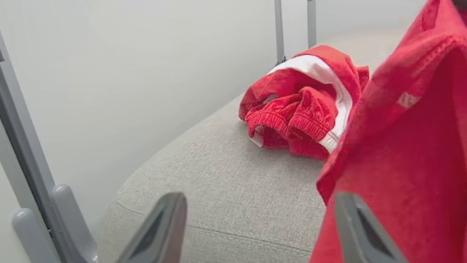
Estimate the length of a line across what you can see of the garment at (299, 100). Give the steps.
Physical span ≈ 12.5 cm
Opposite edges: (277, 147), (325, 46)
Span in the image = √((325 − 277)² + (147 − 46)²) = 112 px
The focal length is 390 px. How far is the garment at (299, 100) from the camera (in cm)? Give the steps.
Depth = focal length × physical span ÷ span in the image = 390 × 12.5 ÷ 112 = 43.5 cm
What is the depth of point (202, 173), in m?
0.454
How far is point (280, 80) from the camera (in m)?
0.422
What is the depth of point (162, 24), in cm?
89.4
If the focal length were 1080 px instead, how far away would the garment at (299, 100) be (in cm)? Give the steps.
Depth = focal length × physical span ÷ span in the image = 1080 × 12.5 ÷ 112 = 120.5 cm
